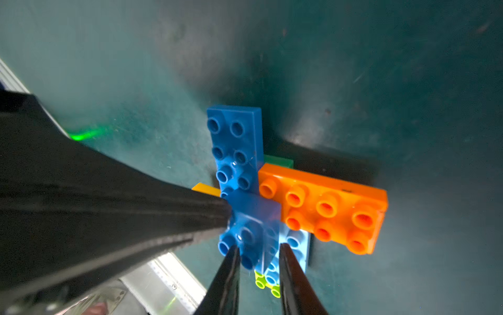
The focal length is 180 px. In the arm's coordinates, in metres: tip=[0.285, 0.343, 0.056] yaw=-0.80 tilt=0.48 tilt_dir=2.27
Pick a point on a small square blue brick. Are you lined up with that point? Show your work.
Small square blue brick: pixel (253, 221)
Spot straight below the gripper: (253, 256)
Error right in the image ≈ -0.002 m
Error up in the image ≈ 0.020 m
Image right, in the arm's axes = (cos(yaw), sin(yaw)) = (cos(-0.80), sin(-0.80)) = (0.697, -0.717)
Image up, in the arm's axes = (-sin(yaw), cos(yaw)) = (0.717, 0.697)
Move = error right × image right + error up × image up = -0.002 × (0.697, -0.717) + 0.020 × (0.717, 0.697) = (0.013, 0.015) m
Target = tip + move = (0.285, 0.343) + (0.013, 0.015) = (0.298, 0.358) m
Length of the move = √(0.013² + 0.015²) = 0.01985 m
Lined up (within 0.02 m)? 0.01985 < 0.02, so yes
